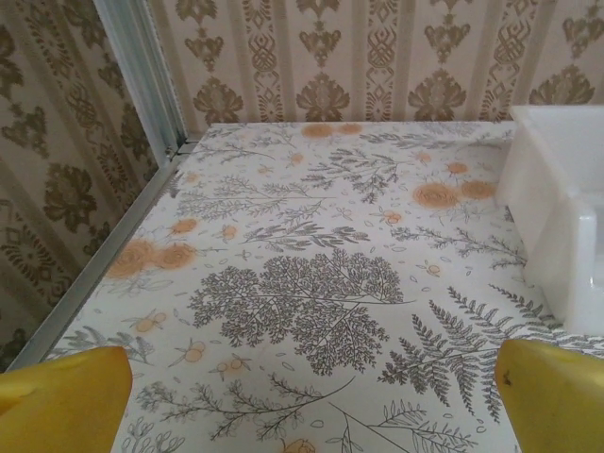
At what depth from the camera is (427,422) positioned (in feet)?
0.654

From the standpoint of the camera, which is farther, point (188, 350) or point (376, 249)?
point (376, 249)

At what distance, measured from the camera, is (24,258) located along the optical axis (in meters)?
0.314

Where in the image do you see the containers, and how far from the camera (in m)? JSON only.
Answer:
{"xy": [566, 216], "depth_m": 0.207}

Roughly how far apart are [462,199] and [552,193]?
10.6 cm

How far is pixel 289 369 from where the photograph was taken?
0.750ft

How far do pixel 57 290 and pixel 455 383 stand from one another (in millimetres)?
356

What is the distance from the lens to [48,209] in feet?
1.109

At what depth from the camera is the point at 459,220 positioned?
0.319m

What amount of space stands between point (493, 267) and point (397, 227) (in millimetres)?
80

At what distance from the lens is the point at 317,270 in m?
0.288

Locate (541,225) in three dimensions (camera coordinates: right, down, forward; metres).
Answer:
(0.164, -0.001, 0.254)

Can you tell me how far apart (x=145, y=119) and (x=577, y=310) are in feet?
1.572

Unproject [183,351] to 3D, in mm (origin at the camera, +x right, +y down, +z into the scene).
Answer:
(-81, 83, 244)

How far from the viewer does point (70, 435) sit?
0.073 meters

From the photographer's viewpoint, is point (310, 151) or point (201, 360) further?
point (310, 151)

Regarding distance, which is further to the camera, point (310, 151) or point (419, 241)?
point (310, 151)

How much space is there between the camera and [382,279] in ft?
0.906
